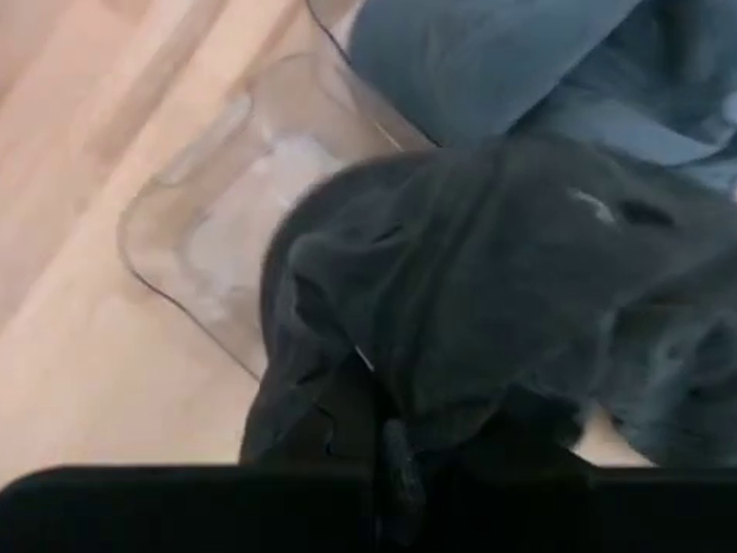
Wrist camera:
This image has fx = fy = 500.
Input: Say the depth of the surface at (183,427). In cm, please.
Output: Depth: 37.7 centimeters.
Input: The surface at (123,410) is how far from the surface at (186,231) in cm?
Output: I'd say 14.8 centimeters.
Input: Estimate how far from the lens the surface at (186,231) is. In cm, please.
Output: I'd say 38.1 centimeters.
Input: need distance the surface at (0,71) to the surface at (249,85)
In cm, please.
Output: Approximately 18.9 centimeters.
